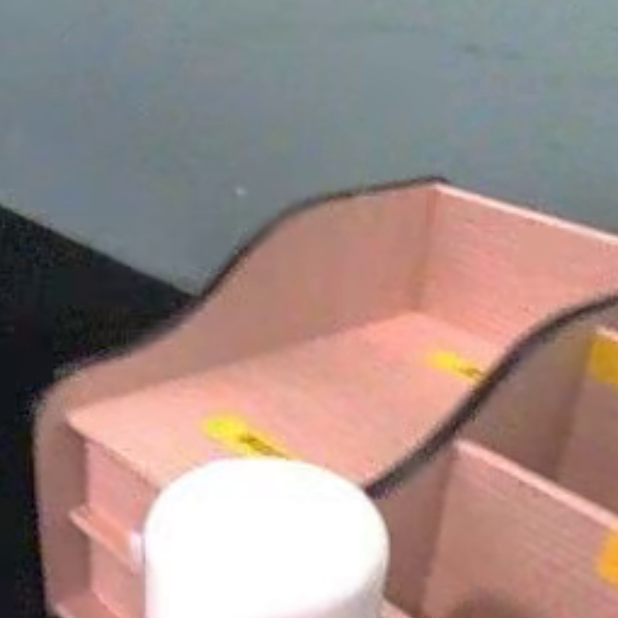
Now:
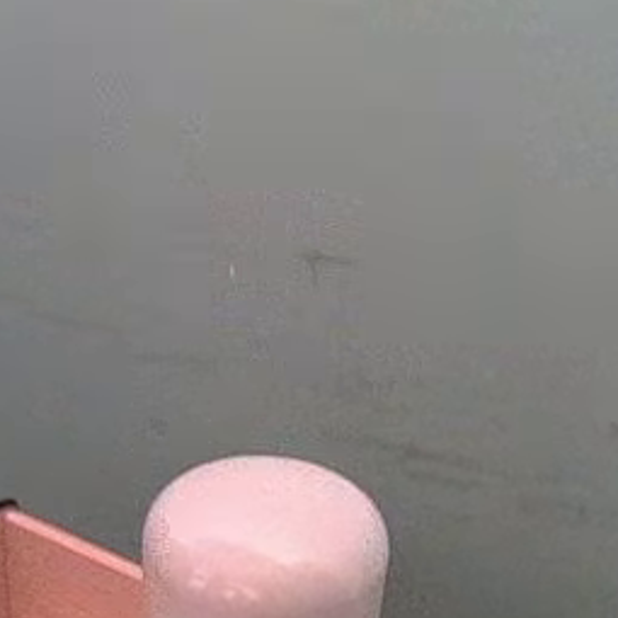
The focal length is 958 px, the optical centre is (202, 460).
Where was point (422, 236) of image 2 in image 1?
out of view
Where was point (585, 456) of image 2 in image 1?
out of view
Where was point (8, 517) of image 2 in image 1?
[436, 188]
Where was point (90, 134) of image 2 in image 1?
out of view
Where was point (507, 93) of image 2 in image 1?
out of view
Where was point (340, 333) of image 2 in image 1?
out of view
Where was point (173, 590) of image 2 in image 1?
moved
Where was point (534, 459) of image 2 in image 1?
out of view
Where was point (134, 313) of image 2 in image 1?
[558, 36]
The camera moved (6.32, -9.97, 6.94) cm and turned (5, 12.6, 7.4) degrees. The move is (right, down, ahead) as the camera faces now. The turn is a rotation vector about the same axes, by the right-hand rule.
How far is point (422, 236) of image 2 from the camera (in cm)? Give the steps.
Match in image 1: out of view, so can't triangulate
Depth ≈ 29.5 cm
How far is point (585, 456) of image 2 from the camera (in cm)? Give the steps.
Match in image 1: out of view, so can't triangulate
Depth ≈ 29.0 cm
